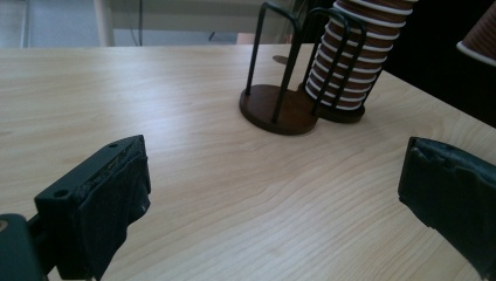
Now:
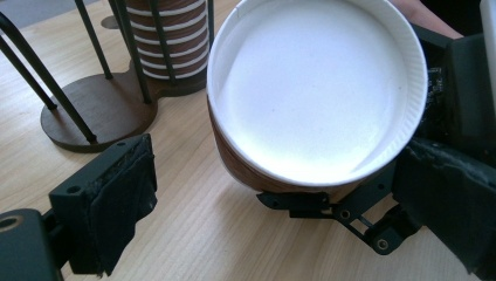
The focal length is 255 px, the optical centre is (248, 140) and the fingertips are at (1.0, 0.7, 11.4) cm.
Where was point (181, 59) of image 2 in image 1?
[348, 94]
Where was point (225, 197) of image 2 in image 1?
[374, 197]
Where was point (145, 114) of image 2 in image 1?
[309, 121]
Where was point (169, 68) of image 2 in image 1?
[336, 97]
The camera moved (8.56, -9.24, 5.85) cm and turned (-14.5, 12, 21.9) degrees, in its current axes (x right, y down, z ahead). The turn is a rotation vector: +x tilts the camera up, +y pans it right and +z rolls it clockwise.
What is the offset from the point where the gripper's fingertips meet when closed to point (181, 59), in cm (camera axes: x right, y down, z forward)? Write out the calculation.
Same point in image 1: (348, 94)
Lens distortion: small
Corrected for the turn = (348, 94) rotated by (14.5, -12, -21.9) degrees = (260, 2)
Disparity in x = 260 − 181 = 79 px
Pixels from centre = 260 − 248 = 12 px
Depth = (focal length × move right − pixels from centre × move ahead) ÷ disparity = (255 × 8.56 − 12 × 5.85) ÷ 79 = (2182.8 − 70.2) ÷ 79 = 2112.6 ÷ 79 = 26.7 cm
Right of the camera = (x − centre x) × depth ÷ focal length = (181 − 248) × 26.7 ÷ 255 = -7.0 cm
Down from the camera = (y − centre y) × depth ÷ focal length = (59 − 140) × 26.7 ÷ 255 = -8.5 cm
Offset = (right, down, depth) − fingertips = (-7.0, -8.5, 26.7) − (1.0, 0.7, 11.4) = (-8.0, -9.2, 15.3) cm
Between the fingers? no
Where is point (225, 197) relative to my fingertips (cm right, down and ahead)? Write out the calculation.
Same point in image 1: (374, 197)
Lens distortion: small
Corrected for the turn = (374, 197) rotated by (14.5, -12, -21.9) degrees = (313, 94)
Disparity in y = 94 − 197 = -103 px
Pixels from centre = 94 − 140 = -46 px
Depth = (focal length × move down − pixels from centre × move ahead) ÷ disparity = (255 × (-9.24) − (-46) × 5.85) ÷ (-103) = (-2356.2 − (-269.1)) ÷ (-103) = -2087.1 ÷ (-103) = 20.3 cm
Right of the camera = (x − centre x) × depth ÷ focal length = (225 − 248) × 20.3 ÷ 255 = -1.8 cm
Down from the camera = (y − centre y) × depth ÷ focal length = (197 − 140) × 20.3 ÷ 255 = 4.5 cm
Offset = (right, down, depth) − fingertips = (-1.8, 4.5, 20.3) − (1.0, 0.7, 11.4) = (-2.8, 3.8, 8.9) cm
Between the fingers? no
